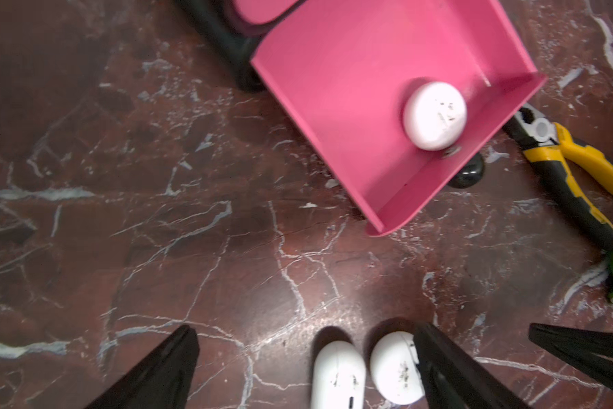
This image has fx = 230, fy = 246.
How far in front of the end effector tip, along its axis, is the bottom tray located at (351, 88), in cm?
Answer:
About 14.0 cm along the axis.
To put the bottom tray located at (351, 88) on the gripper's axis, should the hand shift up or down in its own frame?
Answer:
The gripper should go up.
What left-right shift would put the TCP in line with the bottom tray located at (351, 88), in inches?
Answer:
It comes to 1.4 in to the right.
